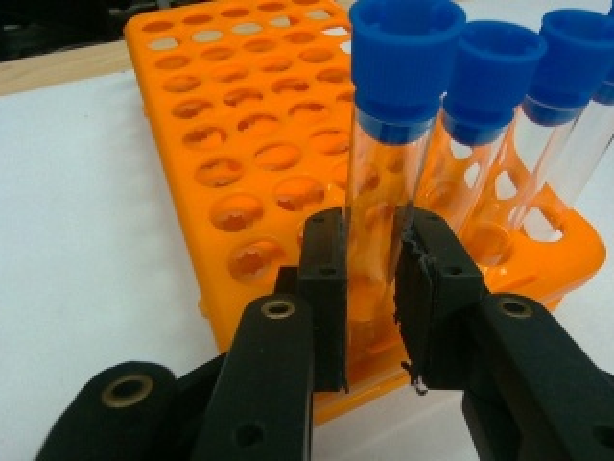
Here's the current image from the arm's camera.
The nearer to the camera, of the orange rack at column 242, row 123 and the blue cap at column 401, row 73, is the blue cap.
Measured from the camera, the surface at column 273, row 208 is 0.14 m away.
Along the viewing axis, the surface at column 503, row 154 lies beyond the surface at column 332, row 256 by 0.02 m.
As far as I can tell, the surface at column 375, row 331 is 0.09 m from the camera.
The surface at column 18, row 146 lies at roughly 0.25 m from the camera.
